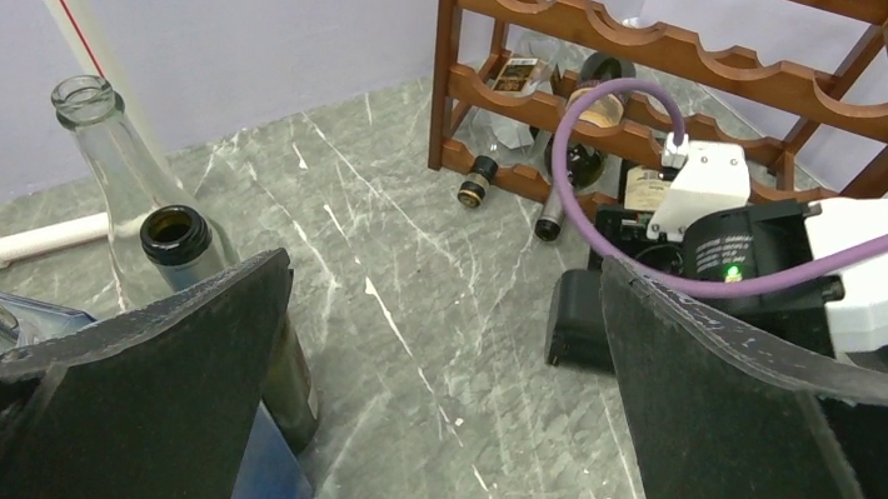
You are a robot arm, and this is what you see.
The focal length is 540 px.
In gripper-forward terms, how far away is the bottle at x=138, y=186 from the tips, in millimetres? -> 138
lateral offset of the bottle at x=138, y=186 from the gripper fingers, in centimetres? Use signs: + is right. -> -20.2
